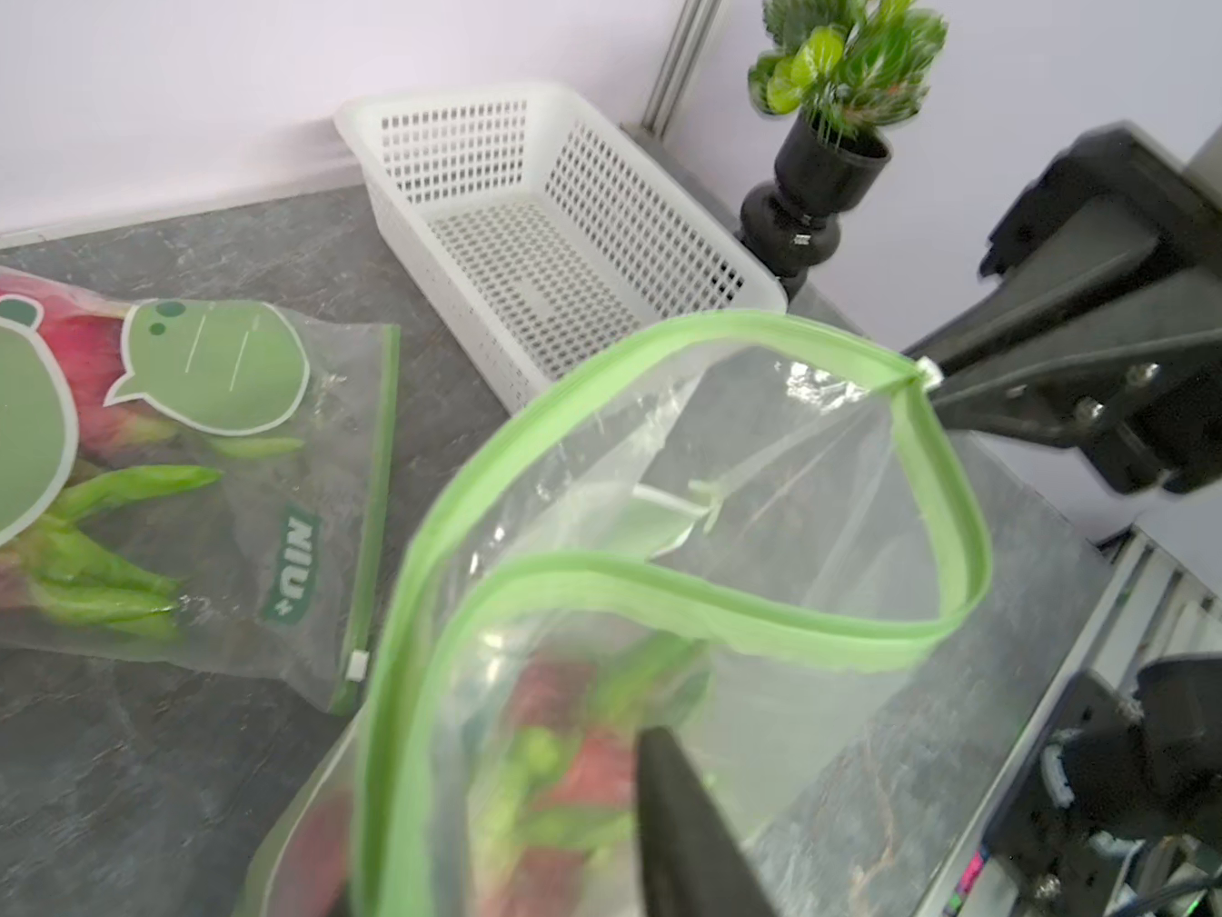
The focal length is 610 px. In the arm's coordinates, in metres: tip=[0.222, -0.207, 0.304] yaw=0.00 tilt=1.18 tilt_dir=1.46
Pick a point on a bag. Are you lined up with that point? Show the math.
Bag: pixel (10, 458)
Spot straight below the gripper: (385, 908)
Error right in the image: about -0.214 m
Error up in the image: about 0.159 m
Image right, in the arm's axes = (cos(yaw), sin(yaw)) = (cos(0.00), sin(0.00)) = (1.000, 0.000)
Image up, in the arm's axes = (-sin(yaw), cos(yaw)) = (0.000, 1.000)
Move = error right * image right + error up * image up = -0.214 * (1.000, 0.000) + 0.159 * (0.000, 1.000) = (-0.214, 0.159) m
Goal = tip + move = (0.222, -0.207) + (-0.214, 0.159) = (0.008, -0.048) m
Distance to move = sqrt((-0.214)^2 + 0.159^2) = 0.267 m
Lined up (within 0.02 m)? 0.267 >= 0.02, so no
